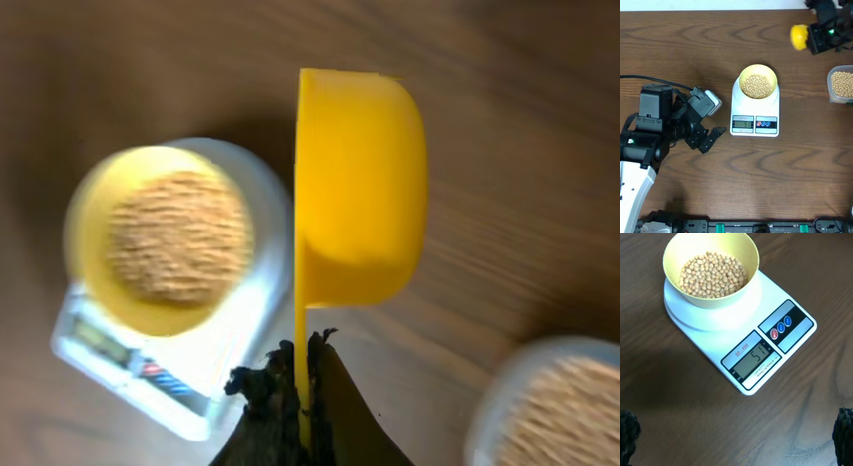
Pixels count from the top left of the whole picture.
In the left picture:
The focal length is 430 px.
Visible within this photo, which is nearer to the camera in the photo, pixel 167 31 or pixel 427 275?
pixel 427 275

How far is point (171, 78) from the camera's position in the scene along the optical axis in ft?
1.116

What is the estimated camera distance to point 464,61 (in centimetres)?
30.3

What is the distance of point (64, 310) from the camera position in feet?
1.196

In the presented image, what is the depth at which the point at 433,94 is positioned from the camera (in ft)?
1.008

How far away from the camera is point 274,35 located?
32.5 centimetres

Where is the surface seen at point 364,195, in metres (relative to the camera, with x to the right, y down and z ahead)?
(0.012, -0.008, 0.091)

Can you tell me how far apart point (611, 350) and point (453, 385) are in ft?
0.358

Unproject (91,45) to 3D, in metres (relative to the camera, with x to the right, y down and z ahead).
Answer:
(-0.186, -0.160, 0.352)

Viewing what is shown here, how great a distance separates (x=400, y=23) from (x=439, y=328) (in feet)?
0.732

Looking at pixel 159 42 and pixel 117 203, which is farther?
pixel 159 42

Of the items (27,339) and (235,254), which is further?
(27,339)

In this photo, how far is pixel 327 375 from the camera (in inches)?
2.97

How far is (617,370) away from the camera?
241 millimetres

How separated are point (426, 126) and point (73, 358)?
1.109ft

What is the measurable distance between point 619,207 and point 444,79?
0.144m

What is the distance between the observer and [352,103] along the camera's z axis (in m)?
0.095
